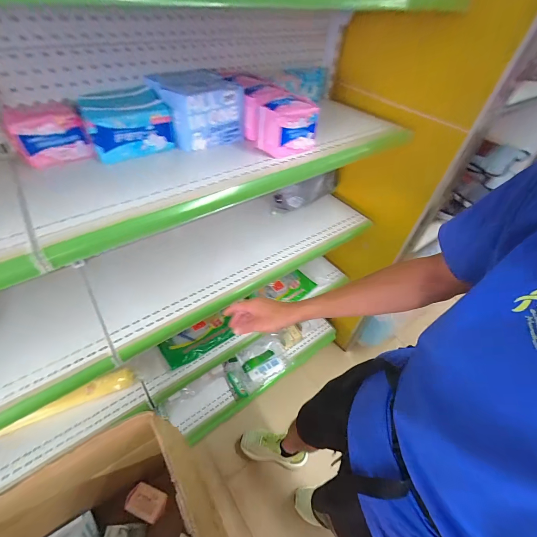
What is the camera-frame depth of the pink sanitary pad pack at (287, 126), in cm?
62.1
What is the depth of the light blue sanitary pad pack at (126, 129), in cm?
58.1
